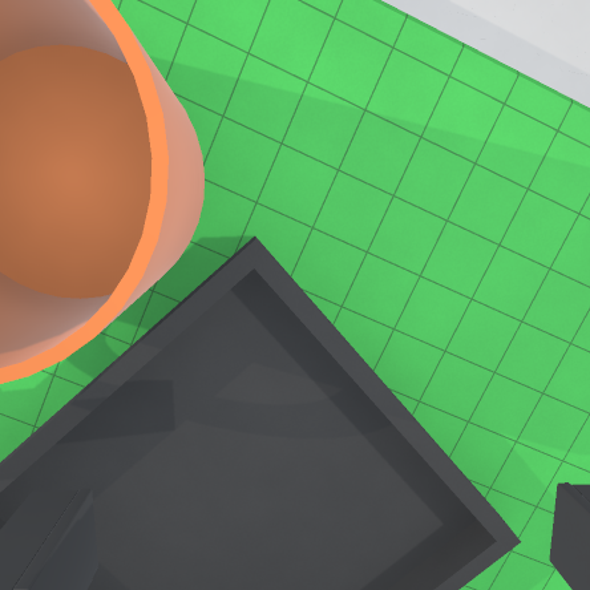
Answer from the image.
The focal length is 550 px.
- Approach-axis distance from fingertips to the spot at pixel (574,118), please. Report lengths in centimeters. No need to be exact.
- 10 centimeters
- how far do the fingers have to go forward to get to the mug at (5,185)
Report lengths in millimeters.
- 86 millimeters
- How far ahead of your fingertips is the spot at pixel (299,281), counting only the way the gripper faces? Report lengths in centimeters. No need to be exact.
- 9 centimeters
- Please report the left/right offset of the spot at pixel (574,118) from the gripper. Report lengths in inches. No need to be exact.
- 4 inches to the right
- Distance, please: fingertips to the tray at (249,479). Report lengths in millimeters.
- 101 millimeters
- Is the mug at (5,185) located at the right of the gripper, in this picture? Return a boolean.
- False
